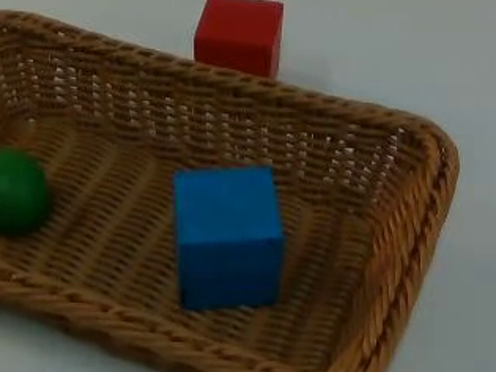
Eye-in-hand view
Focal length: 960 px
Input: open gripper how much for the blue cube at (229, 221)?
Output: 5cm
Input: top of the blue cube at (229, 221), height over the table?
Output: 7cm
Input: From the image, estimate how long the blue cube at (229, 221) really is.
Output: 7cm
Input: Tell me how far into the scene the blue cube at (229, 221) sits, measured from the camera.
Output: 46cm
